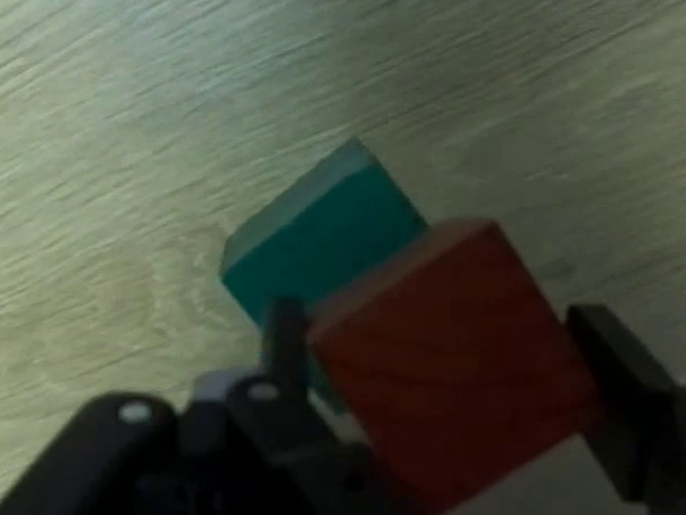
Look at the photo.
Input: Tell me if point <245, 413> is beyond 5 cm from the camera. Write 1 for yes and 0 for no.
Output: 1
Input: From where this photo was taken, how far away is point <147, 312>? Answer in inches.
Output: approx. 10.3 in
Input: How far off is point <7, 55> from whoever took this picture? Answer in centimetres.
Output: approx. 23.7 cm
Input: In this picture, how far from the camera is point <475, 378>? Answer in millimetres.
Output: approx. 157 mm
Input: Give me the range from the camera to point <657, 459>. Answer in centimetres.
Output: approx. 12.8 cm
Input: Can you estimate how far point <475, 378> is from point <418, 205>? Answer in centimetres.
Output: approx. 11.2 cm
